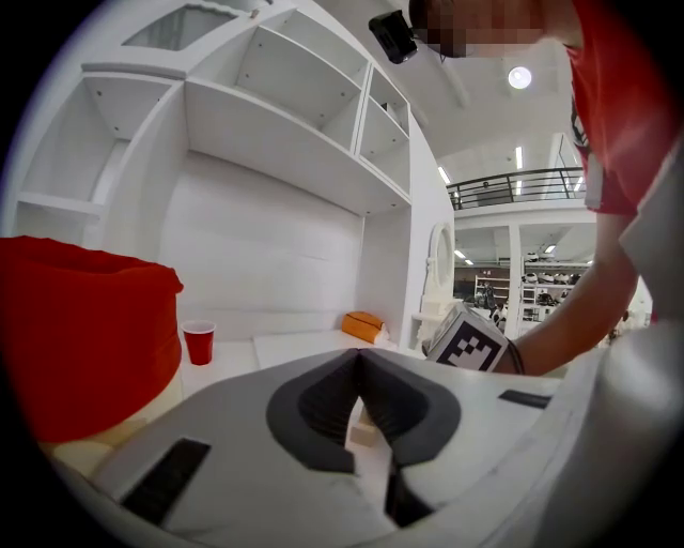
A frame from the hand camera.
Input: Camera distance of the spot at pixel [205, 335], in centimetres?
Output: 24.1 cm
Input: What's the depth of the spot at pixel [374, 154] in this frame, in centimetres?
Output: 63.5 cm
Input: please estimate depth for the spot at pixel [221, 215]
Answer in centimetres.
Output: 36.2 cm
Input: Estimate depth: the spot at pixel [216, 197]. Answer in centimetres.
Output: 34.7 cm
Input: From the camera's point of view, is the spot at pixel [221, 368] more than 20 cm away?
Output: Yes
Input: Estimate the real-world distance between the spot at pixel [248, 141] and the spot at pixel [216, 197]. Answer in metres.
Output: 0.174 m
